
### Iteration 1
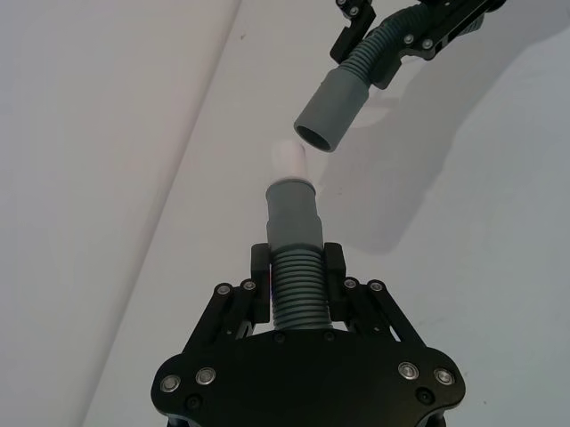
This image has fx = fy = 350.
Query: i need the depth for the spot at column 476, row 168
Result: Depth: 23.2 cm.
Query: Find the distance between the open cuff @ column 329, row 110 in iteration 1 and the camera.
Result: 17.0 cm, roughly.
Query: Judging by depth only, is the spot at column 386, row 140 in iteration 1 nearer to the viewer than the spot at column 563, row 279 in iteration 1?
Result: Nope

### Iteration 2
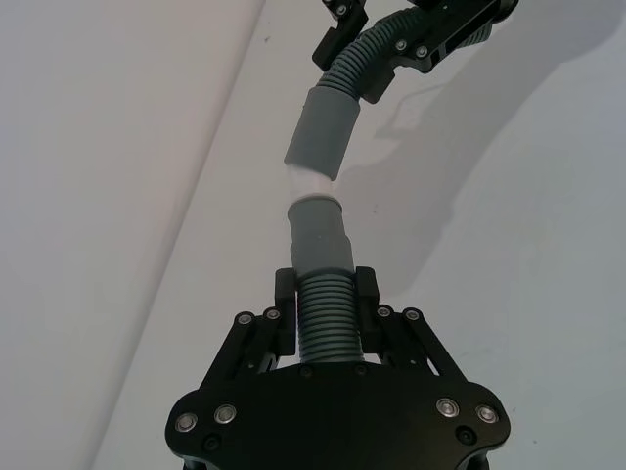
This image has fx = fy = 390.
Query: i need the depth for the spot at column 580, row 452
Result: Close to 15.6 cm.
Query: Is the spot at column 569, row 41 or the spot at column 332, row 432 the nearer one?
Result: The spot at column 332, row 432 is closer.
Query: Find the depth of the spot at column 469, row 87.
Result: That's 29.1 cm.
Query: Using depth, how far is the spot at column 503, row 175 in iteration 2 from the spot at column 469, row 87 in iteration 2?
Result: About 9.1 cm.
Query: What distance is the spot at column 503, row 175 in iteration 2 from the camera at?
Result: I'd say 24.0 cm.
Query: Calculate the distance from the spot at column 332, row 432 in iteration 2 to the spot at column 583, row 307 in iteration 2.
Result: Around 16.3 cm, point to point.
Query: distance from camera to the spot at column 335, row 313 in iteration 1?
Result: It's about 12.4 cm away.
